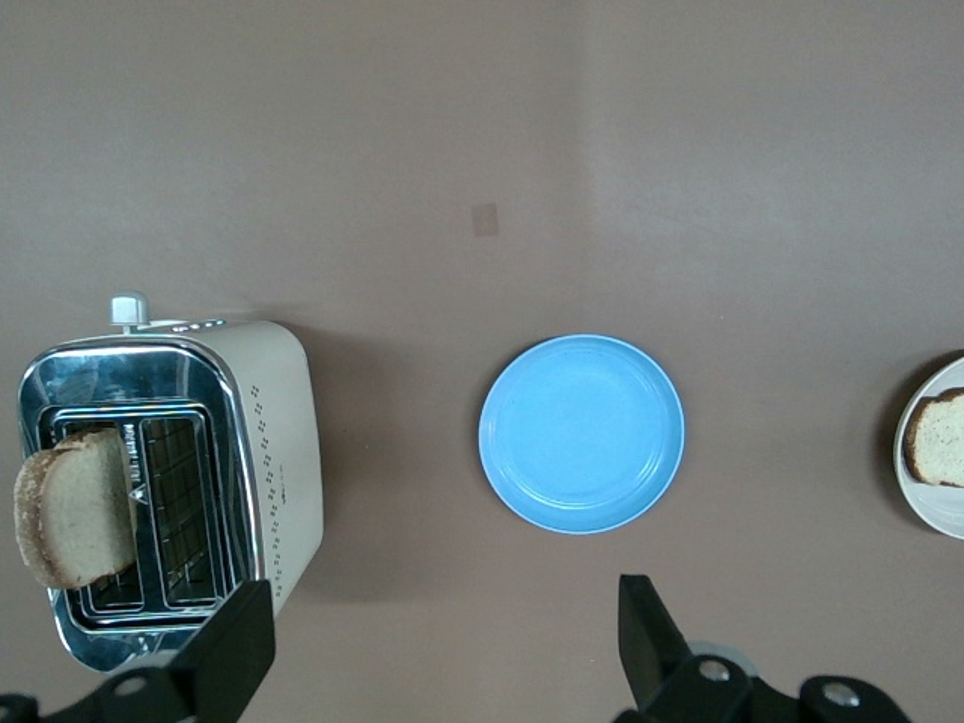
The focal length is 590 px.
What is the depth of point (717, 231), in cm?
55.3
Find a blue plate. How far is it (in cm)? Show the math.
Location: (580, 428)
Opposite edges: (479, 433), (683, 433)
Size in the image = 683 - 479 = 204 px
True size ≈ 19.7 cm
Depth = focal length * true size / size in the image = 590 * 19.7 / 204 = 57.0 cm
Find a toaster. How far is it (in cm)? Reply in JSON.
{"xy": [208, 402], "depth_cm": 39.0}
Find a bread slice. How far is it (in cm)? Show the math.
Location: (76, 527)
Opposite edges: (66, 437), (79, 587)
Size in the image = sqrt((79 - 66)^2 + (587 - 437)^2) = 151 px
True size ≈ 9.9 cm
Depth = focal length * true size / size in the image = 590 * 9.9 / 151 = 38.7 cm
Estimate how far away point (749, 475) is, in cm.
59.2
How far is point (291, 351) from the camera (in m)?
0.520
